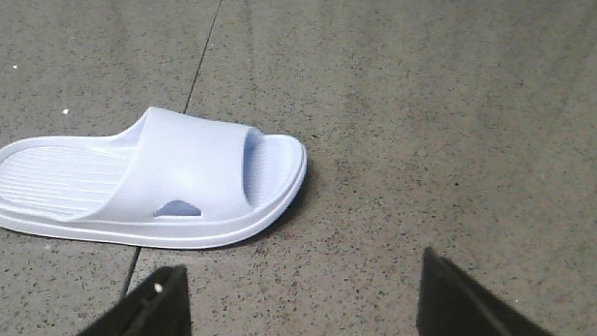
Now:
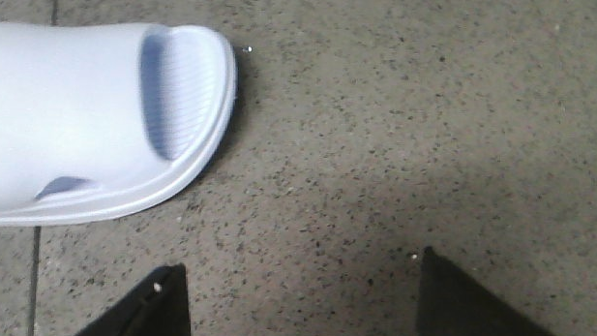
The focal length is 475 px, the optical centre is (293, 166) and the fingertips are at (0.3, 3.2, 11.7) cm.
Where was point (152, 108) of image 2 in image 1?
[245, 174]
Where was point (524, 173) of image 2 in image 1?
[526, 264]
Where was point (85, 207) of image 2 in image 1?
[184, 231]
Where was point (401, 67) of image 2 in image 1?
[425, 185]
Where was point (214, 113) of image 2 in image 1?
[288, 184]
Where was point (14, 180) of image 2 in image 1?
[146, 194]
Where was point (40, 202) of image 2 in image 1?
[155, 219]
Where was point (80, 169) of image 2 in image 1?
[192, 197]
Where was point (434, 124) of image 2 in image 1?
[452, 223]
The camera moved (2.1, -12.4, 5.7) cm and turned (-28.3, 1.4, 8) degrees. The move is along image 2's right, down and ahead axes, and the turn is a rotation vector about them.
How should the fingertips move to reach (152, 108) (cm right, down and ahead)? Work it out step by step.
In image 1: (245, 174)
Lens distortion: small
With the camera's turn undone = (245, 174) rotated by (28.3, -1.4, -8) degrees = (210, -70)
Shift in y = -70 − 108 = -178 px
Pixels from centre = -70 − 166 = -236 px
Depth = (focal length × move down − pixels from centre × move ahead) ÷ shift = (475 × (-12.4) − (-236) × 5.7) ÷ (-178) = (-5890 − (-1345.2)) ÷ (-178) = -4544.8 ÷ (-178) = 25.5 cm
Right of the camera = (x − centre x) × depth ÷ focal length = (152 − 293) × 25.5 ÷ 475 = -7.6 cm
Down from the camera = (y − centre y) × depth ÷ focal length = (108 − 166) × 25.5 ÷ 475 = -3.1 cm
From the fingertips = (right, down, depth) − fingertips = (-7.6, -3.1, 25.5) − (0.3, 3.2, 11.7) = (-7.9, -6.3, 13.8) cm
If I closed now, would that point be between the fingertips? no
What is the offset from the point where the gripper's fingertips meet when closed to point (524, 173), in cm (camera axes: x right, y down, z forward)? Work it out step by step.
In image 1: (526, 264)
Lens distortion: small
With the camera's turn undone = (526, 264) rotated by (28.3, -1.4, -8) degrees = (515, -9)
Shift in y = -9 − 173 = -182 px
Pixels from centre = -9 − 166 = -175 px
Depth = (focal length × move down − pixels from centre × move ahead) ÷ shift = (475 × (-12.4) − (-175) × 5.7) ÷ (-182) = (-5890 − (-997.5)) ÷ (-182) = -4892.5 ÷ (-182) = 26.9 cm
Right of the camera = (x − centre x) × depth ÷ focal length = (524 − 293) × 26.9 ÷ 475 = 13.1 cm
Down from the camera = (y − centre y) × depth ÷ focal length = (173 − 166) × 26.9 ÷ 475 = 0.4 cm
From the fingertips = (right, down, depth) − fingertips = (13.1, 0.4, 26.9) − (0.3, 3.2, 11.7) = (12.8, -2.8, 15.2) cm
If I closed now, would that point be between the fingertips? no
